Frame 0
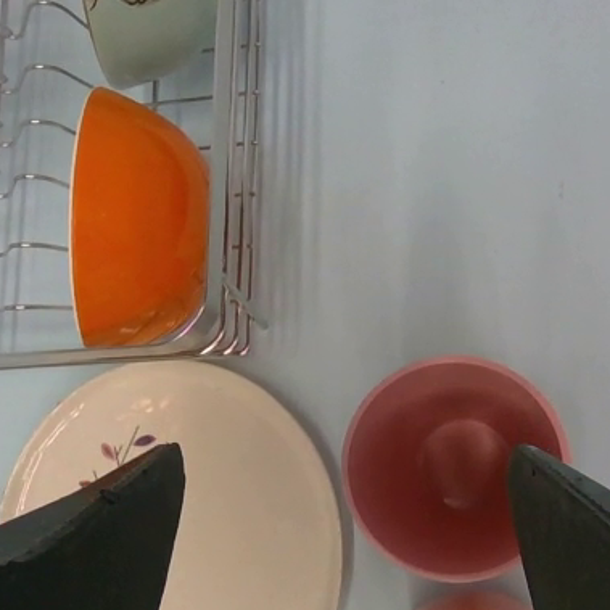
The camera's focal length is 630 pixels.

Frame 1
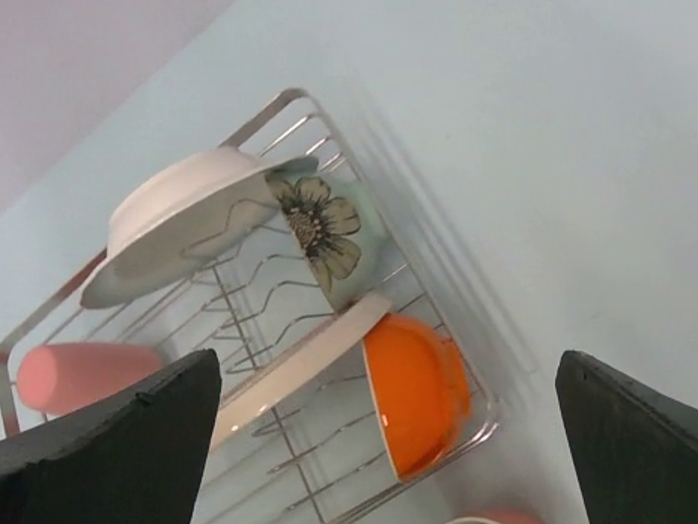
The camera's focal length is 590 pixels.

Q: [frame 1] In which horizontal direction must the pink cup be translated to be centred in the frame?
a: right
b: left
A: a
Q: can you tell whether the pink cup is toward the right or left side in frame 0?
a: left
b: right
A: b
